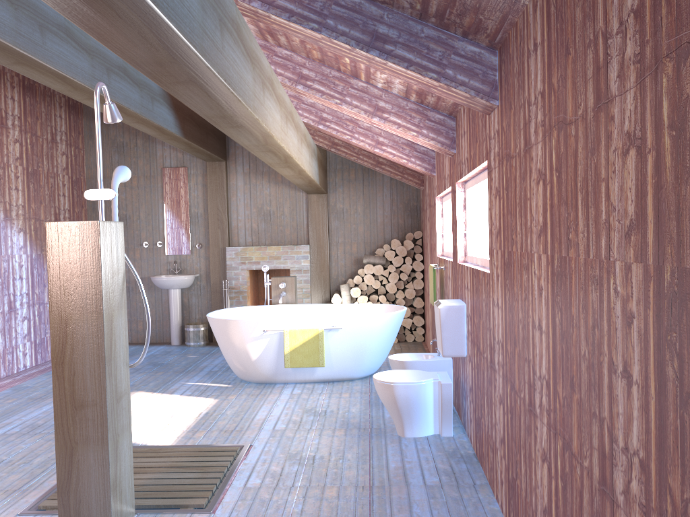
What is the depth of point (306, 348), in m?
5.43
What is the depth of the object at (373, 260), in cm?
775.4
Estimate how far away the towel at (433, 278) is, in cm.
549.5
